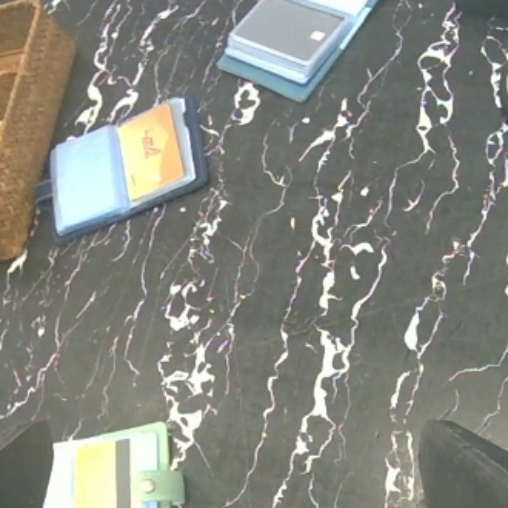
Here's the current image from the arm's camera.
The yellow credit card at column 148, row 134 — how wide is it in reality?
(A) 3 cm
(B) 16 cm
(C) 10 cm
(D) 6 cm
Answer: D
